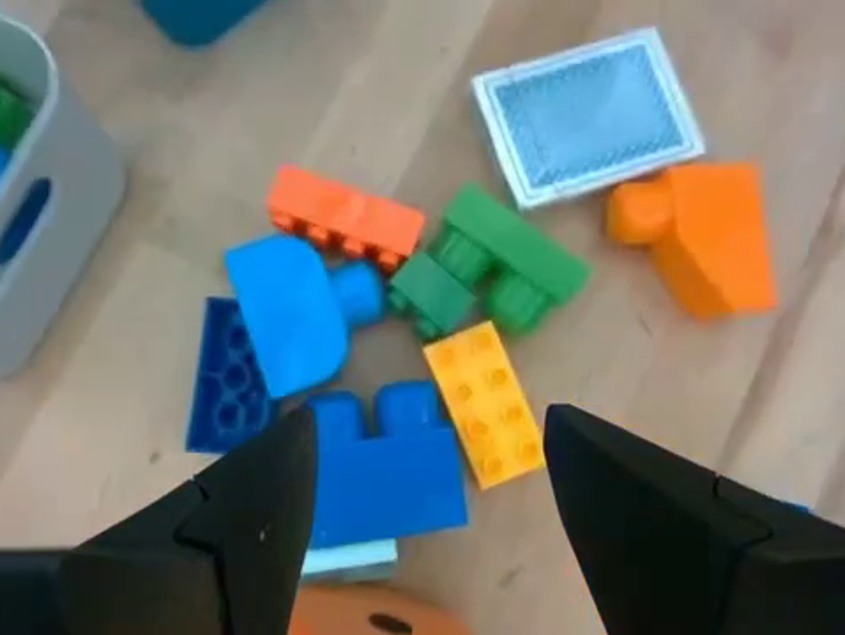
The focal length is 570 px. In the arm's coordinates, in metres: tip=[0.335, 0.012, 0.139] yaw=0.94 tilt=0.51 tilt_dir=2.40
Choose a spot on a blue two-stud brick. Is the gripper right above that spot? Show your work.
Blue two-stud brick: pixel (373, 464)
Where the gripper would land: (382, 420)
Offset right in the image ≈ -0.004 m
Offset up in the image ≈ -0.017 m
Image right, in the arm's axes = (cos(yaw), sin(yaw)) = (cos(0.94), sin(0.94)) = (0.590, 0.808)
Image up, in the arm's axes = (-sin(yaw), cos(yaw)) = (-0.808, 0.590)
Move = offset right × image right + offset up × image up = -0.004 × (0.590, 0.808) + (-0.017) × (-0.808, 0.590) = (0.011, -0.013) m
Goal = tip + move = (0.335, 0.012) + (0.011, -0.013) = (0.346, -0.001) m
Length of the move = √(0.011² + (-0.013)²) = 0.017 m
Lined up (within 0.02 m)? 0.017 < 0.02, so yes
